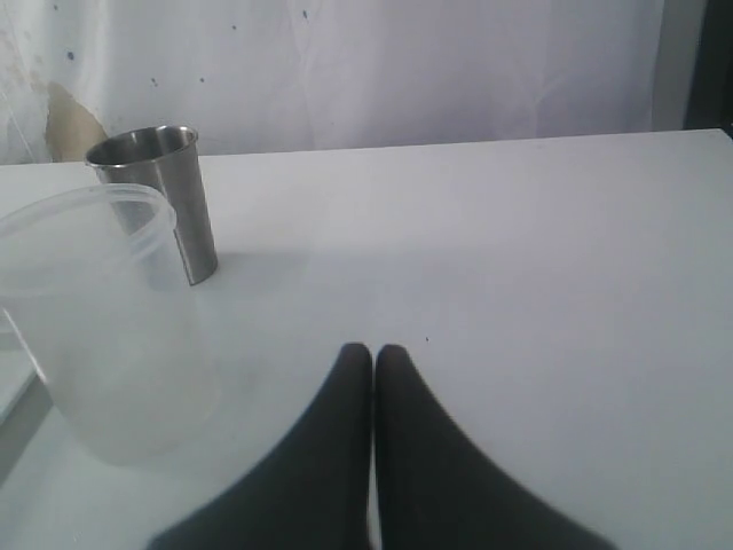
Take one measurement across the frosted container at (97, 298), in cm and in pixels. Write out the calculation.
Real size ≈ 15.0 cm
Edge pixels: (71, 191), (136, 459)
Size in pixels = √((136 − 71)² + (459 − 191)²) = 276 px
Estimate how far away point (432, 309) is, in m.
0.41
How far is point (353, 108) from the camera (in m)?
0.74
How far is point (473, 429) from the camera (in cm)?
31.1
